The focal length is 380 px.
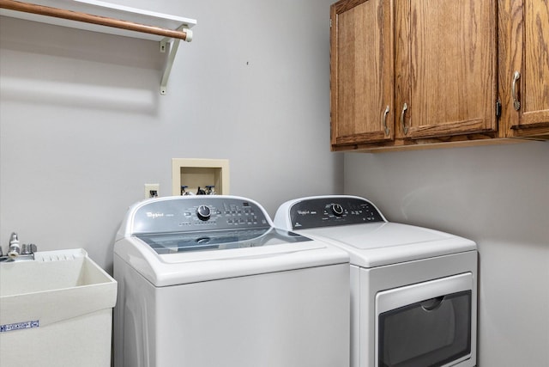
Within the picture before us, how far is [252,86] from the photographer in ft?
6.59

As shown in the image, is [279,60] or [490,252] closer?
[490,252]

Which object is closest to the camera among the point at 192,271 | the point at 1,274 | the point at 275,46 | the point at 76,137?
the point at 192,271

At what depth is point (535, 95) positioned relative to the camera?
3.89ft

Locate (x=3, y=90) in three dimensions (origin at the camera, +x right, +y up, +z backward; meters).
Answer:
(-1.03, 0.35, -1.44)

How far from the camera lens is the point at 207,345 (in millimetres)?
1021

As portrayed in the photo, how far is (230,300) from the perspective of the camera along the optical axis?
1057mm

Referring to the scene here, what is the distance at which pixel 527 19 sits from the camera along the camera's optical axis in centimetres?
120

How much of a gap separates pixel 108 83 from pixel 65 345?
3.51 feet

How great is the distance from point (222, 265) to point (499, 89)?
3.55 feet

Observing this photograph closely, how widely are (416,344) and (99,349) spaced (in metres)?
1.09

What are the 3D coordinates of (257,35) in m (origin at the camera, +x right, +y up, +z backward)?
(-0.09, 0.78, -2.03)

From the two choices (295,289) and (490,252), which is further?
(490,252)

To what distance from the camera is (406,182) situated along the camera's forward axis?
1977 millimetres

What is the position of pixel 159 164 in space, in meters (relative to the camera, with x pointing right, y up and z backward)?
(-0.53, 0.09, -1.75)

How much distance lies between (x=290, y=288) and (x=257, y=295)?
108 millimetres

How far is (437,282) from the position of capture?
1.47 metres

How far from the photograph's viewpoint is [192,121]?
1.83m

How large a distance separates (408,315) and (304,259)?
20.8 inches

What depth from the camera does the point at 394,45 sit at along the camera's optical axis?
5.35 feet

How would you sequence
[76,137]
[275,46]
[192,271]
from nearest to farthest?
[192,271]
[76,137]
[275,46]

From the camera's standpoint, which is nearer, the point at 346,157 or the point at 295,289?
the point at 295,289

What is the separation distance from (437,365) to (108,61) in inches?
72.1
